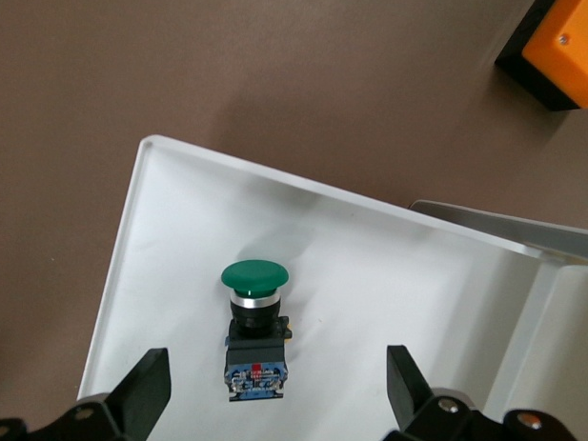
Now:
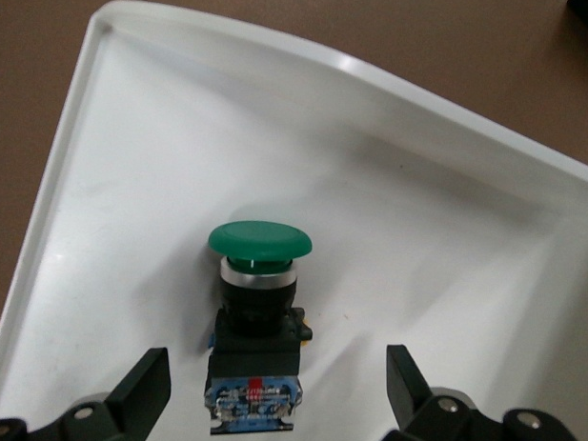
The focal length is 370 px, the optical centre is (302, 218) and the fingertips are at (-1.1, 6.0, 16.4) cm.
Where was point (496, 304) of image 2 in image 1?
[431, 305]
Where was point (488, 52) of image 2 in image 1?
[433, 107]
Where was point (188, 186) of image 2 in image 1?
[207, 238]
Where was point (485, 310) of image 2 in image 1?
[424, 310]
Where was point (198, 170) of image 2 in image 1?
[213, 227]
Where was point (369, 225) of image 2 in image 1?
[334, 255]
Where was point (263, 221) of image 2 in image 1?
[258, 260]
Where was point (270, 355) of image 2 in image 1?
[264, 349]
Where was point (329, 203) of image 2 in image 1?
[304, 242]
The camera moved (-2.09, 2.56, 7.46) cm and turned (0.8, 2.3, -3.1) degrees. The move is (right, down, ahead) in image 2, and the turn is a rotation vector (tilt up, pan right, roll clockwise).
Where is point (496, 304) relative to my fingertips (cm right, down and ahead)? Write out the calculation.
In image 1: (431, 305)
Lens distortion: small
Corrected for the turn = (431, 305) rotated by (-0.8, -2.3, 3.1) degrees = (410, 316)
Shift in x = 410 - 496 = -86 px
Pixels from centre = 410 - 302 = 108 px
Depth = (focal length · move right - pixels from centre · move ahead) / shift = (370 · (-2.09) - 108 · 7.46) / (-86) = (-773.3 - 805.68) / (-86) = -1578.98 / (-86) = 18.4 cm
Right of the camera = (x - centre x) · depth / focal length = (496 - 302) · 18.4 / 370 = 9.6 cm
Down from the camera = (y - centre y) · depth / focal length = (304 - 218) · 18.4 / 370 = 4.3 cm
Offset = (right, down, depth) - fingertips = (9.6, 4.3, 18.4) - (-1.1, 6.0, 16.4) = (10.7, -1.7, 2.0) cm
Between the fingers? no
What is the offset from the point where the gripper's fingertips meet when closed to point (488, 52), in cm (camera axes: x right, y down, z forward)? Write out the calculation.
In image 1: (433, 107)
Lens distortion: small
Corrected for the turn = (433, 107) rotated by (-0.8, -2.3, 3.1) degrees = (422, 121)
Shift in y = 121 - 52 = 69 px
Pixels from centre = 121 - 218 = -97 px
Depth = (focal length · move down - pixels from centre · move ahead) / shift = (370 · 2.56 - (-97) · 7.46) / 69 = (947.2 - (-723.62)) / 69 = 1670.82 / 69 = 24.2 cm
Right of the camera ≈ 12.3 cm
Down from the camera ≈ -11.0 cm
Offset = (right, down, depth) - fingertips = (12.3, -11.0, 24.2) - (-1.1, 6.0, 16.4) = (13.4, -17.0, 7.8) cm
Between the fingers? no
